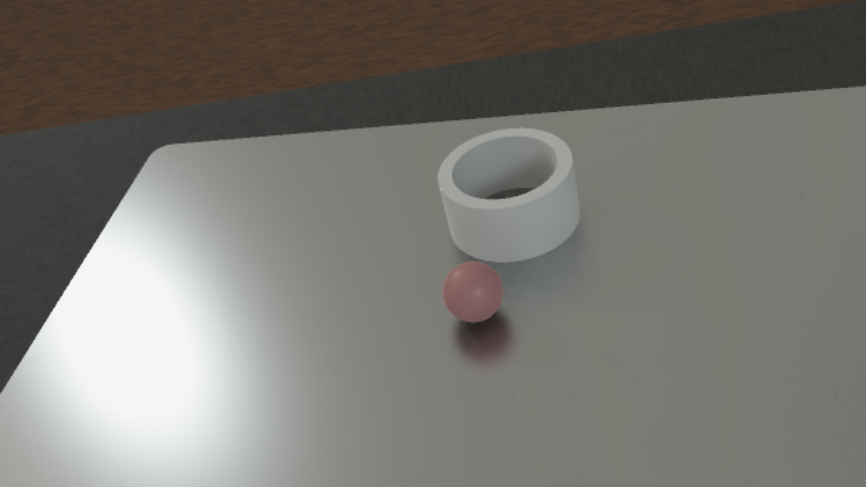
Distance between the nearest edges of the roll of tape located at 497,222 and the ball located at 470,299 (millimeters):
33
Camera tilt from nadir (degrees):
52
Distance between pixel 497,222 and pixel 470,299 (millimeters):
71
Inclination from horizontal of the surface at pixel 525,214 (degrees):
90
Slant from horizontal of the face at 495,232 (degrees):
90
